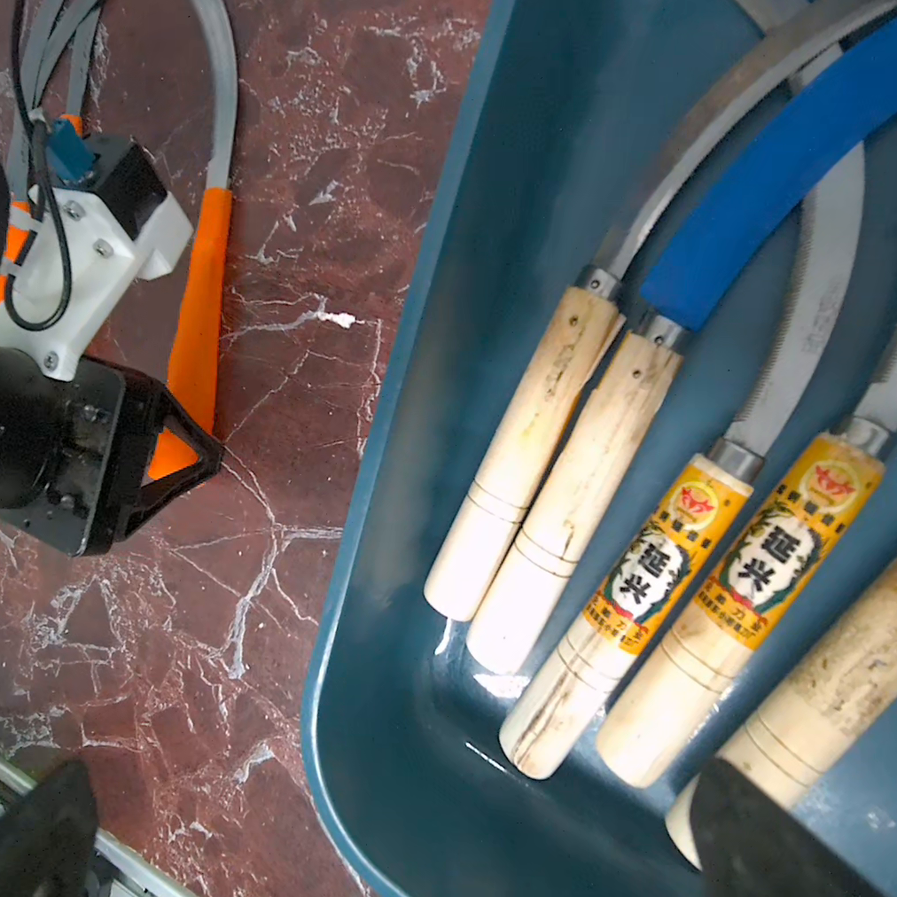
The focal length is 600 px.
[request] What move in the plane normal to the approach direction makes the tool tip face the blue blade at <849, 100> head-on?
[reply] Right: 14 cm and up: 10 cm.
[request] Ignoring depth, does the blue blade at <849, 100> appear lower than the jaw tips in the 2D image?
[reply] No.
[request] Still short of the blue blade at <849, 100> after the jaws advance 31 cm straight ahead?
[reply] No.
